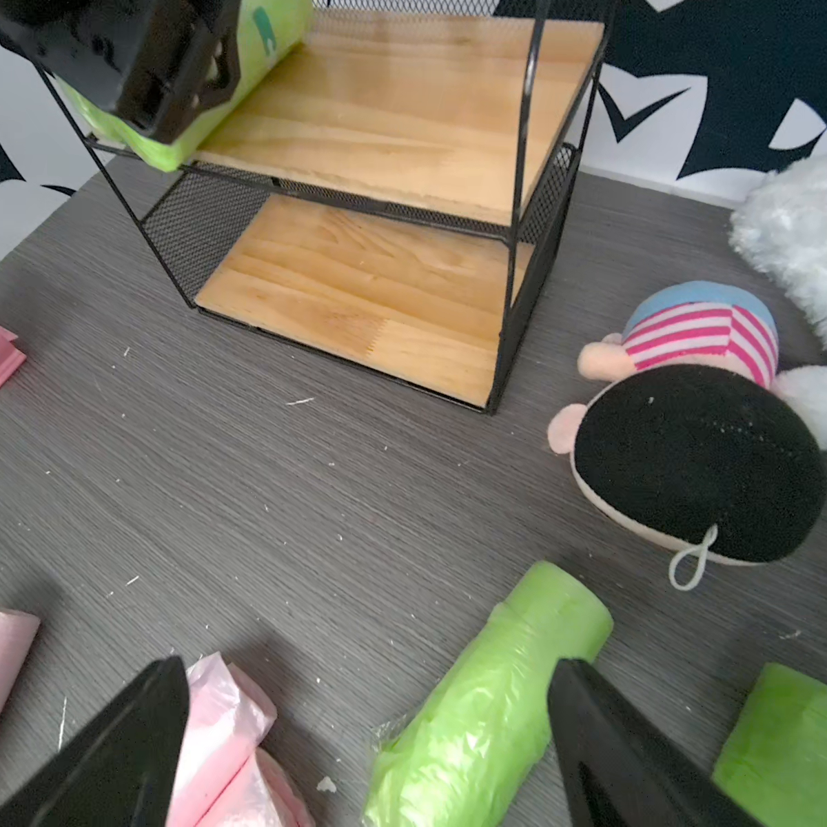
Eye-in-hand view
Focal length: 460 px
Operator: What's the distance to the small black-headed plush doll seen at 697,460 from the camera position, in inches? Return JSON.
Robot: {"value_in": 8.6}
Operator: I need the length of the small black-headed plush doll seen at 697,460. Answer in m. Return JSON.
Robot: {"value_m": 0.153}
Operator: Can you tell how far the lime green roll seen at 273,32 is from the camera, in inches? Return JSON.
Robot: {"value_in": 10.4}
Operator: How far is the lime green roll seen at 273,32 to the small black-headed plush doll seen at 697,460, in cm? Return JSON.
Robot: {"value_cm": 31.0}
